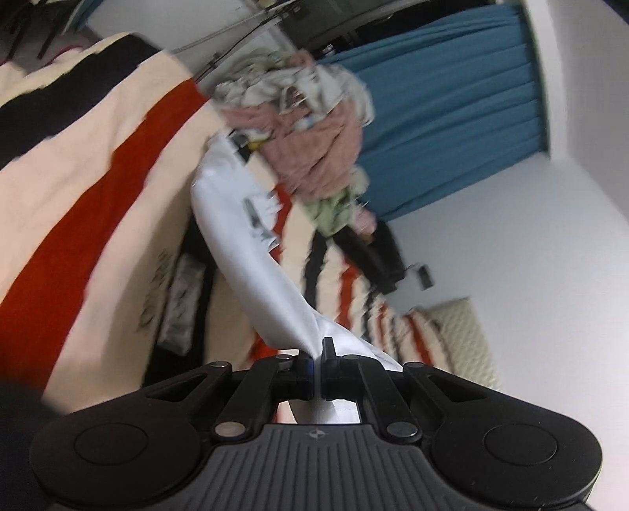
In this picture, how far from the camera is the striped blanket near (98, 204)? [centimetres]
24.9

distance from camera to the spot at pixel (385, 174)? [centimetres]
204.5

Please report the distance between the lens and the spot at pixel (548, 313). [centimetres]
127.9

Estimate the distance from the camera to the spot at pixel (380, 38). [centimetres]
122.5

Which of the spot at pixel (280, 251) or the spot at pixel (153, 287) is the shorter distance from the camera?
spot at pixel (153, 287)

i need the depth for the spot at pixel (352, 64)
[centimetres]
126.0

The spot at pixel (225, 29) — depth? [centimetres]
99.2

